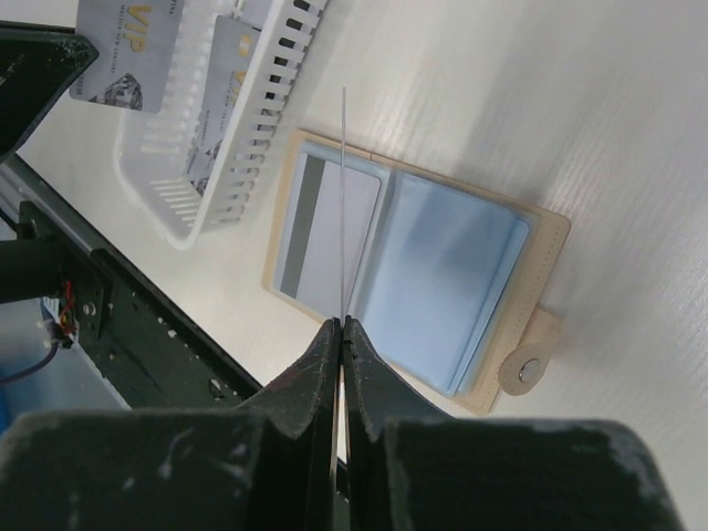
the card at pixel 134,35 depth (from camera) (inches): 9.9
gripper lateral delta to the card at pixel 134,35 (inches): 4.9 to the left
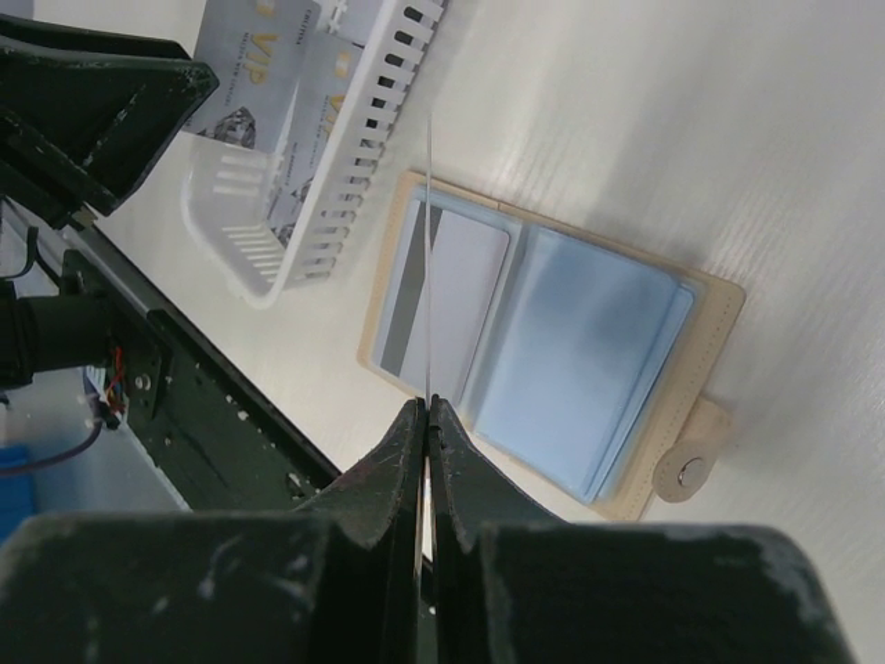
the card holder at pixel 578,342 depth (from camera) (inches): 8.3
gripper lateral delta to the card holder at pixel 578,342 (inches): 2.2 to the right
